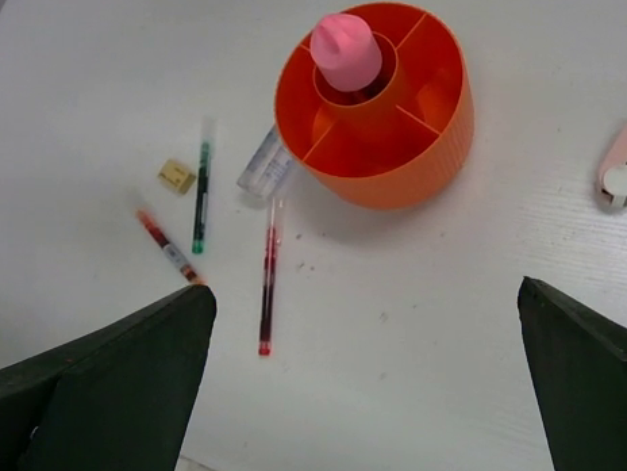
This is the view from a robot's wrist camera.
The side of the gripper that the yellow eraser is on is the left.
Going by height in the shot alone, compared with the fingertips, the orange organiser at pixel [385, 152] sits higher.
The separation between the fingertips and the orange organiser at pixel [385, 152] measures 0.286 metres.
